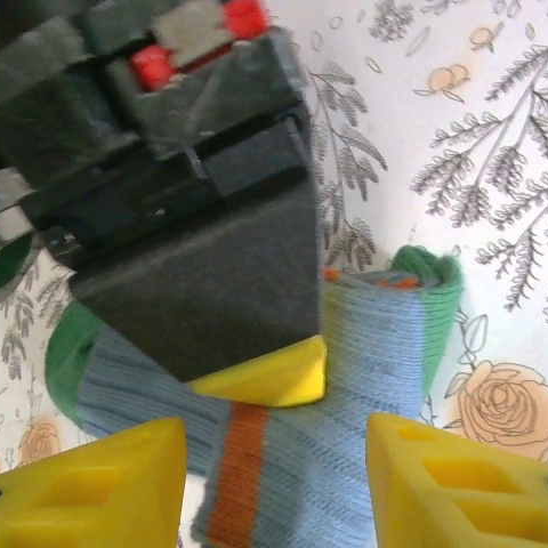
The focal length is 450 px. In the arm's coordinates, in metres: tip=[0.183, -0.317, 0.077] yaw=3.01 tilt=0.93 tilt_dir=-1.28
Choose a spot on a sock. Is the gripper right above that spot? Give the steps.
Sock: at (375, 376)
Where the gripper would land: (329, 438)
Error right in the picture ≈ 0.013 m
Error up in the picture ≈ 0.016 m
Picture right, in the arm's axes = (cos(yaw), sin(yaw)) = (cos(3.01), sin(3.01)) = (-0.991, 0.131)
Picture up, in the arm's axes = (-sin(yaw), cos(yaw)) = (-0.131, -0.991)
Move = error right × picture right + error up × picture up = 0.013 × (-0.991, 0.131) + 0.016 × (-0.131, -0.991) = (-0.015, -0.014) m
New position = tip + move = (0.183, -0.317) + (-0.015, -0.014) = (0.168, -0.331) m
Length of the move = √((-0.015)² + (-0.014)²) = 0.021 m
Lined up (within 0.02 m)? 0.021 ≥ 0.02, so no
